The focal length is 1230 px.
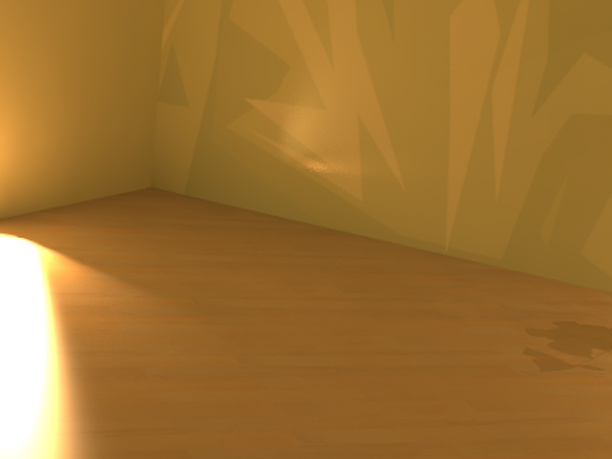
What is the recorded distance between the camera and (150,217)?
3609mm

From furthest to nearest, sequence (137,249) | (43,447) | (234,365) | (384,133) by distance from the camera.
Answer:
(384,133) → (137,249) → (234,365) → (43,447)

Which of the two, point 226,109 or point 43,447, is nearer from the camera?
point 43,447

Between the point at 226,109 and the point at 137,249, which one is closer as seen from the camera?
the point at 137,249

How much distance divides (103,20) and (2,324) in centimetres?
134

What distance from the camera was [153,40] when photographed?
3.87 m

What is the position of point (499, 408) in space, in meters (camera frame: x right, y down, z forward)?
(0.38, 0.35, 2.38)

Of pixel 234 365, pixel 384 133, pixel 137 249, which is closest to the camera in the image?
pixel 234 365

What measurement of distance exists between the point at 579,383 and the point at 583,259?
2.88 ft

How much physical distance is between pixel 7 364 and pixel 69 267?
699 mm

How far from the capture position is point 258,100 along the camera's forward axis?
149 inches

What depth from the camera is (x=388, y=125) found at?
3612 mm

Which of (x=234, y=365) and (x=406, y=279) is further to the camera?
(x=406, y=279)

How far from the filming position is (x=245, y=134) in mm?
3833

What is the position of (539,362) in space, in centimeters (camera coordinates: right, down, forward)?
(52, 30, 269)

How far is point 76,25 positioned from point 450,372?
1.60 meters

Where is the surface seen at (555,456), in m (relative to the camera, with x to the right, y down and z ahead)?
(0.45, 0.41, 2.17)

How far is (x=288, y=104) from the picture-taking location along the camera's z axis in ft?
12.3

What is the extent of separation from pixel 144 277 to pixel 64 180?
725 millimetres

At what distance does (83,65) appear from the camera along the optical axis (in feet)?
11.8

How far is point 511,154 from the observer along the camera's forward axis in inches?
136

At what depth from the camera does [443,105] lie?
352cm

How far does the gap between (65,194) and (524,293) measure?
135 cm
